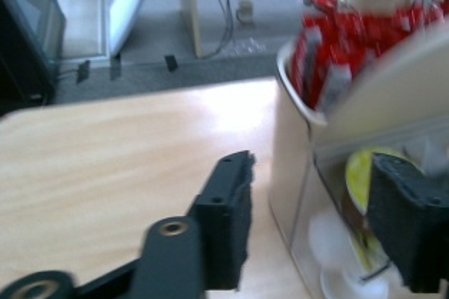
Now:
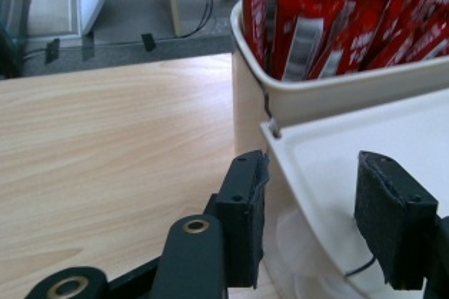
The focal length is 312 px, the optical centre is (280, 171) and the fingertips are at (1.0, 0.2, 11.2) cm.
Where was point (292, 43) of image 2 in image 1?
[326, 87]
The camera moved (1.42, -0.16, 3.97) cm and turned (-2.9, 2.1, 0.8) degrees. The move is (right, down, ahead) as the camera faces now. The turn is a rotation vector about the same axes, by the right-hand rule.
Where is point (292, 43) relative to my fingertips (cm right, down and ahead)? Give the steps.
Match in image 1: (326, 87)
Lens distortion: small
Without the rotation = (326, 87) rotated by (2.9, -2.1, -0.8) degrees = (314, 70)
Disparity in y = 70 − 43 = 27 px
Pixels from centre = 70 − 171 = -101 px
Depth = (focal length × move down − pixels from centre × move ahead) / disparity = (312 × (-0.16) − (-101) × 3.97) / 27 = (-49.92 − (-400.97)) / 27 = 351.05 / 27 = 13.0 cm
Right of the camera = (x − centre x) × depth / focal length = (292 − 280) × 13.0 / 312 = 0.5 cm
Down from the camera = (y − centre y) × depth / focal length = (43 − 171) × 13.0 / 312 = -5.3 cm
From the fingertips = (right, down, depth) − fingertips = (0.5, -5.3, 13.0) − (1.0, 0.2, 11.2) = (-0.5, -5.5, 1.8) cm
Would closing now pinch that exact spot? no
